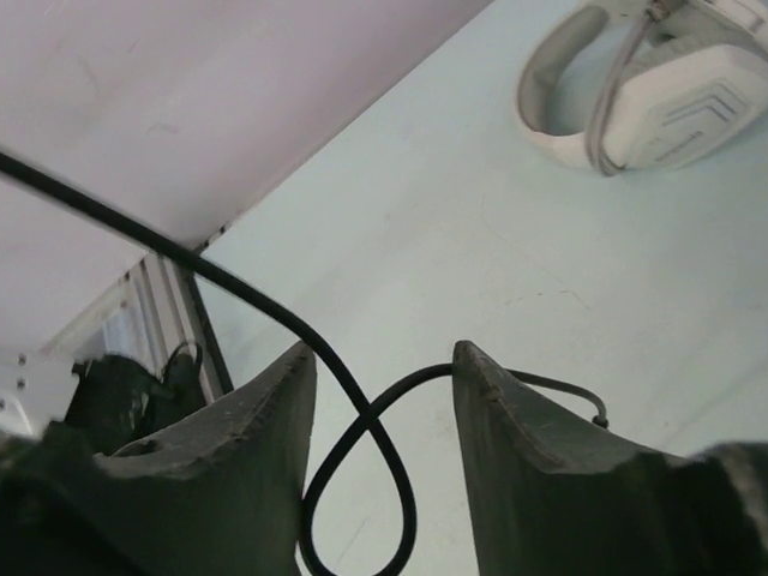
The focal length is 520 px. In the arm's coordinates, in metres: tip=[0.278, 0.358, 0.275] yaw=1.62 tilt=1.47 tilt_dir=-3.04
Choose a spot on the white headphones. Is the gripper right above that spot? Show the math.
White headphones: at (685, 93)
Where the gripper would land: (568, 502)
Gap right in the picture: about 0.143 m
Gap up in the picture: about 0.234 m
Picture right, in the arm's axes = (cos(yaw), sin(yaw)) = (cos(1.62), sin(1.62)) = (-0.049, 0.999)
Picture up, in the arm's axes = (-sin(yaw), cos(yaw)) = (-0.999, -0.049)
Move = gap right * picture right + gap up * picture up = 0.143 * (-0.049, 0.999) + 0.234 * (-0.999, -0.049) = (-0.241, 0.131) m
Goal = tip + move = (0.278, 0.358) + (-0.241, 0.131) = (0.037, 0.489) m
Distance to move = sqrt((-0.241)^2 + 0.131^2) = 0.274 m
Lined up (within 0.02 m)? 0.274 >= 0.02, so no
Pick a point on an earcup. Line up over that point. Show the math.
Earcup: at (685, 45)
Where the gripper would land: (568, 502)
Gap right in the picture: about 0.152 m
Gap up in the picture: about 0.264 m
Picture right, in the arm's axes = (cos(yaw), sin(yaw)) = (cos(1.62), sin(1.62)) = (-0.049, 0.999)
Picture up, in the arm's axes = (-sin(yaw), cos(yaw)) = (-0.999, -0.049)
Move = gap right * picture right + gap up * picture up = 0.152 * (-0.049, 0.999) + 0.264 * (-0.999, -0.049) = (-0.271, 0.139) m
Goal = tip + move = (0.278, 0.358) + (-0.271, 0.139) = (0.007, 0.497) m
Distance to move = sqrt((-0.271)^2 + 0.139^2) = 0.305 m
Lined up before moving (within 0.02 m)? 0.305 >= 0.02, so no
